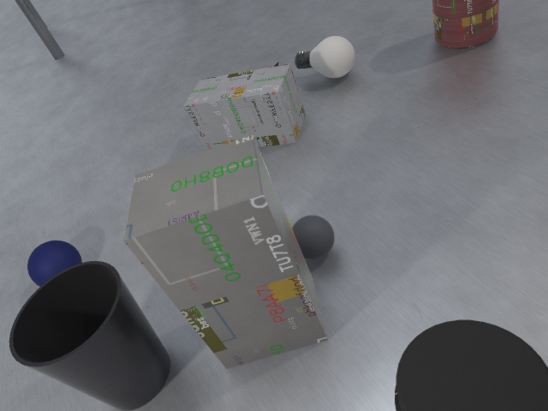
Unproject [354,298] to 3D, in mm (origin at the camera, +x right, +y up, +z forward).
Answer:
(71, -82, 403)

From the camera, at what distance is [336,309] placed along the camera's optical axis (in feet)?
1.31

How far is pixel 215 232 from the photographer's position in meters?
0.28

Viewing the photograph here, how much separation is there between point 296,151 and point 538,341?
1.134 feet

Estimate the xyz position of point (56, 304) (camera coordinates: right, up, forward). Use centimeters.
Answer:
(-18.2, -8.3, 38.0)

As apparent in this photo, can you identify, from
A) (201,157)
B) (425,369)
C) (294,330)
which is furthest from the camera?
(294,330)

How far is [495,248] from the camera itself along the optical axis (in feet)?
1.29

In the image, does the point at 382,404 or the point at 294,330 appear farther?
the point at 294,330

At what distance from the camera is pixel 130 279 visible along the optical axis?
0.51 m

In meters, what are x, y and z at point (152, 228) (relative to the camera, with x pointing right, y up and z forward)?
(-0.074, -0.014, 0.277)

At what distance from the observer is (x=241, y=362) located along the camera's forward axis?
387 mm

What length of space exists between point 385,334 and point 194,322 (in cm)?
15.4

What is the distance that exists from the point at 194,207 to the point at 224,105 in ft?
1.07

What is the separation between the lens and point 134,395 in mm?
375

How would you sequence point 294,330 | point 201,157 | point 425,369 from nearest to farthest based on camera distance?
point 425,369 → point 201,157 → point 294,330

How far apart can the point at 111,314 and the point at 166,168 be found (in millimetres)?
112

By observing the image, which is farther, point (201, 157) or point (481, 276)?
point (481, 276)

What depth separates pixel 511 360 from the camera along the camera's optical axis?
205 millimetres

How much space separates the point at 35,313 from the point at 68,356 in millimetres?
79

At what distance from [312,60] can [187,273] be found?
1.511 ft

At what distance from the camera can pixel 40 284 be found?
50.3cm

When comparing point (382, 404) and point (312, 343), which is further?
point (312, 343)

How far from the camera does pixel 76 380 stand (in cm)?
33.3
